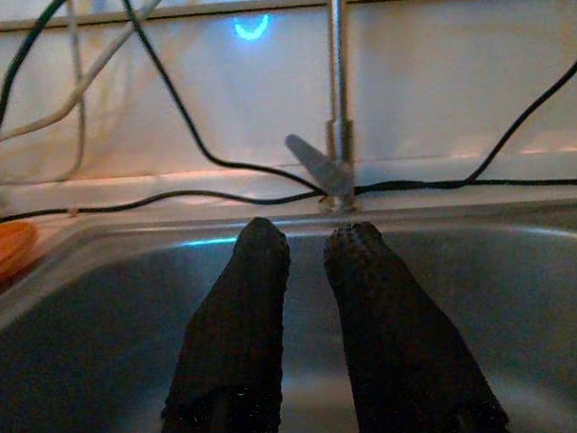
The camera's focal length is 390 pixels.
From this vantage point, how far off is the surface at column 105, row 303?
310mm
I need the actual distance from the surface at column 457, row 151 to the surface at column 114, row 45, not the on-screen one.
360mm
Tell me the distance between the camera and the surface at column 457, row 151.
424mm
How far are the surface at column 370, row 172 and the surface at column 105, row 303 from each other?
294mm
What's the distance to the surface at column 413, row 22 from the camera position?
375mm
